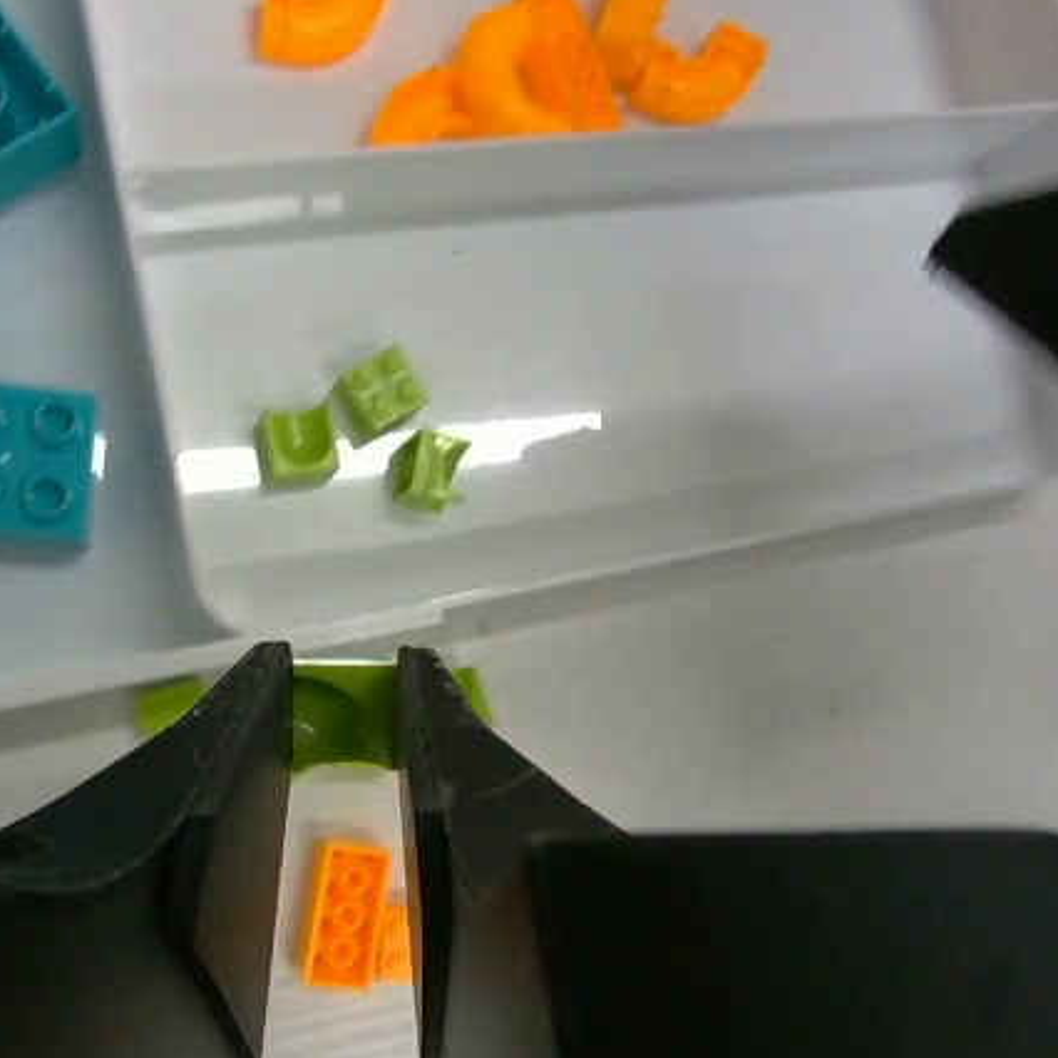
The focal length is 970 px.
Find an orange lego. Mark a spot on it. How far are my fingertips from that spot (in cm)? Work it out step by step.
Where the fingertips would meet: pixel (359, 668), depth ~ 14.9 cm
Orange lego: pixel (324, 26), depth ~ 24.1 cm
Ahead = object depth - fingertip depth = 24.1 - 14.9 = 9.2 cm
Right of the fingertips ~ -1.3 cm
Down from the fingertips ~ -15.0 cm
Distance = sqrt(ahead**2 + right**2 + down**2) = sqrt(9.2**2 + (-1.3)**2 + (-15.0)**2) = 17.6 cm
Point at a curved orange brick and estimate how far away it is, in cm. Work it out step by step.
Pixel: (681, 90)
Edge pixels: (653, 50), (744, 96)
Span in the image = sqrt((744 - 653)**2 + (96 - 50)**2) = 102 px
Actual span ~ 2.9 cm
Depth = focal length * actual span / span in the image = 970 * 2.9 / 102 = 27.6 cm
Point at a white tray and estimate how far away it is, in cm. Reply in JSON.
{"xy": [766, 324], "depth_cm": 27.2}
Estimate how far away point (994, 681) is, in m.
0.280
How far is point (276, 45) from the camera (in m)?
0.238
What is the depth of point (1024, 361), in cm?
29.2
